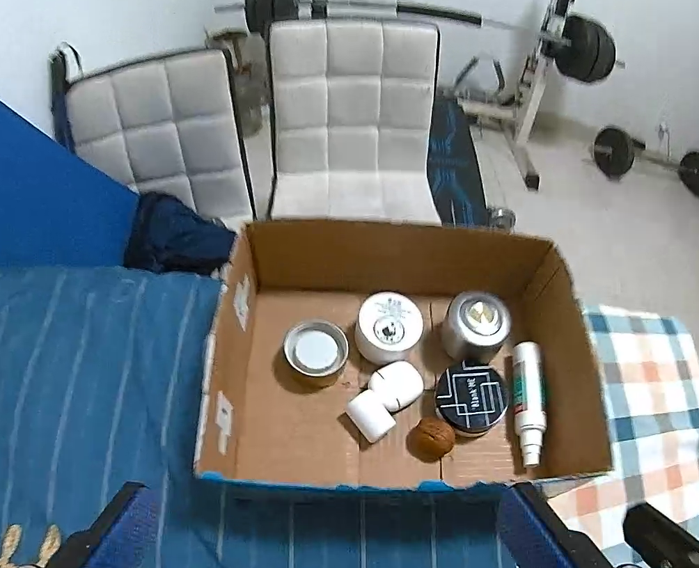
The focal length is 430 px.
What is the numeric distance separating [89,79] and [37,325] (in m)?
0.591

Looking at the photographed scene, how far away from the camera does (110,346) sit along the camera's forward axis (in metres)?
0.433

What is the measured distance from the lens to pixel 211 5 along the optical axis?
153.9cm

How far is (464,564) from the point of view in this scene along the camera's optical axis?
0.326 metres

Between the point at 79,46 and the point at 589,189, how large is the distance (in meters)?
2.159

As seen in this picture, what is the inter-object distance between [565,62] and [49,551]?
215.4 centimetres

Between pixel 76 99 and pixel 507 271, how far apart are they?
883 millimetres

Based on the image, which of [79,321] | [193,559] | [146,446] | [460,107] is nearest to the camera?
[193,559]

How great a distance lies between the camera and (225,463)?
33.8 centimetres

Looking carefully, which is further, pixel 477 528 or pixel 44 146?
pixel 44 146

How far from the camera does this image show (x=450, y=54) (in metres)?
1.829

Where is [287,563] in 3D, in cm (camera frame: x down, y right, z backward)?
(24.9, -5.4, -32.1)

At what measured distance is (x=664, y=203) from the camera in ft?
6.440

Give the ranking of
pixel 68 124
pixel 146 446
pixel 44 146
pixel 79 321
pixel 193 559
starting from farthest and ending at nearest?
1. pixel 68 124
2. pixel 44 146
3. pixel 79 321
4. pixel 146 446
5. pixel 193 559

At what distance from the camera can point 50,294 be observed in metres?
0.458

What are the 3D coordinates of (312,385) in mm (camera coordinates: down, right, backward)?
(104, -37, -426)

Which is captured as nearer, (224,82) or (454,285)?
(454,285)

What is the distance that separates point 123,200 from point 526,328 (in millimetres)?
809

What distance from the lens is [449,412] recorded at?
0.389m

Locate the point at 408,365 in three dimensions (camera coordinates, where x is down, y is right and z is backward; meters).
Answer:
(0.083, 0.061, -0.432)

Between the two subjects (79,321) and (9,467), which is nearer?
(9,467)

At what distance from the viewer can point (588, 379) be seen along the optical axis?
34.5cm

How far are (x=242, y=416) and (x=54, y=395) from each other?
229 millimetres
